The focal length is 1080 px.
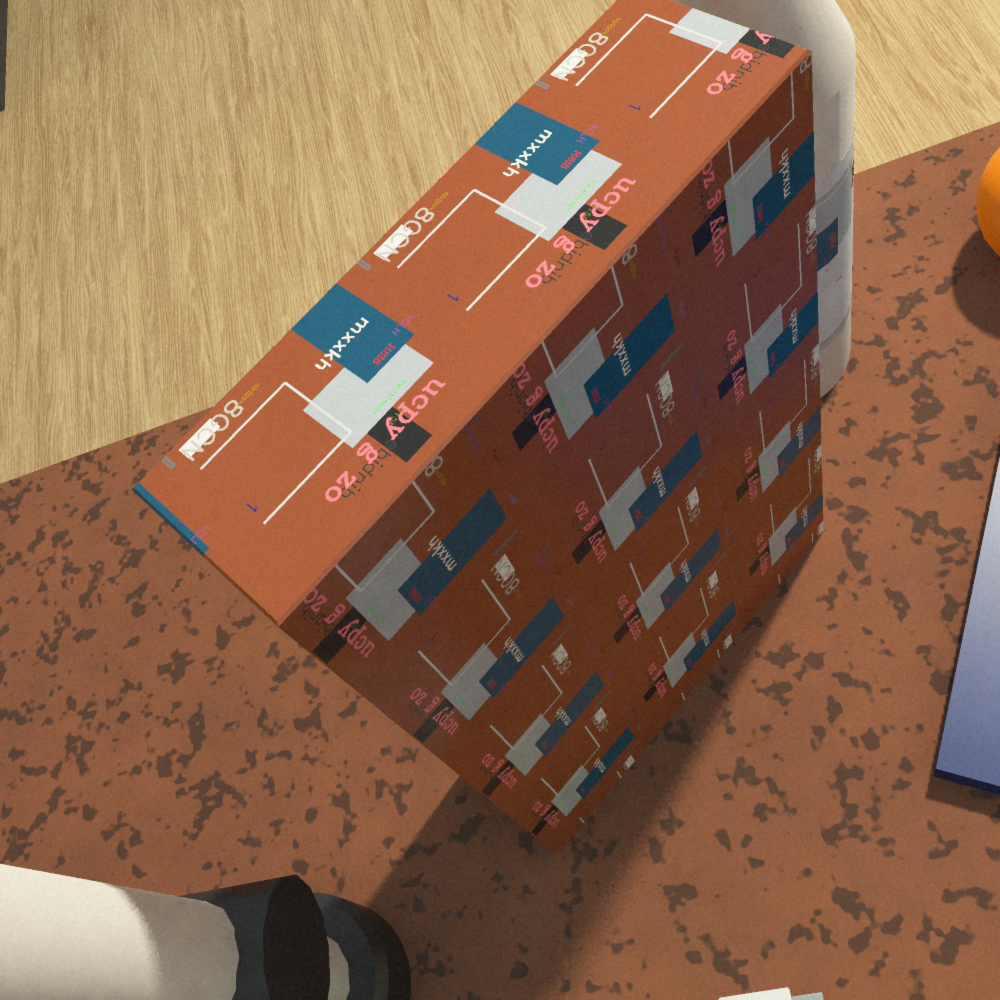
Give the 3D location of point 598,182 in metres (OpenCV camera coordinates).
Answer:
(0.024, -0.079, 0.269)

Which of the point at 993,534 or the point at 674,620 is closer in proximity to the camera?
the point at 674,620

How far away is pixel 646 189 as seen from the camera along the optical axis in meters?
0.263

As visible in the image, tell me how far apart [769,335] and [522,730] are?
153 millimetres

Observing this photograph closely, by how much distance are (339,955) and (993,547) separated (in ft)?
1.059

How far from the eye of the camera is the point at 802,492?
0.452 m

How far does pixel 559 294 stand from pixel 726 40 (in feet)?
0.283

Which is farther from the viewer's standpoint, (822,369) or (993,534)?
(822,369)

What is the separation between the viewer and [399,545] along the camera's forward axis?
25.3cm

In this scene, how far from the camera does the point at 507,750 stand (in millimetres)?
366

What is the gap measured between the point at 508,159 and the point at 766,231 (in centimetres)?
7.8

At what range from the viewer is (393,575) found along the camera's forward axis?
10.14 inches

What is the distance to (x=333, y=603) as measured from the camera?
24.5cm

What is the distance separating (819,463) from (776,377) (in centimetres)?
9.5

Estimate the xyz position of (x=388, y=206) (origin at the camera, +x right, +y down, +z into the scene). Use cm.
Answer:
(-16.2, -42.6, 157.5)

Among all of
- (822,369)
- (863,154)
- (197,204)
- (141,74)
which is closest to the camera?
(822,369)

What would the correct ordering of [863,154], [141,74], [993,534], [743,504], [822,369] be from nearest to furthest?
[743,504]
[993,534]
[822,369]
[863,154]
[141,74]

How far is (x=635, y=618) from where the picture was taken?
38.8cm

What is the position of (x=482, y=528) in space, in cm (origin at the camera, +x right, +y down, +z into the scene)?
(-0.4, 0.7, 27.6)

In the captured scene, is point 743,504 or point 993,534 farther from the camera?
point 993,534

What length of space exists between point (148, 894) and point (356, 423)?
0.570 feet

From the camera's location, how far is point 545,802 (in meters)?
0.422

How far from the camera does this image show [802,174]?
302 mm
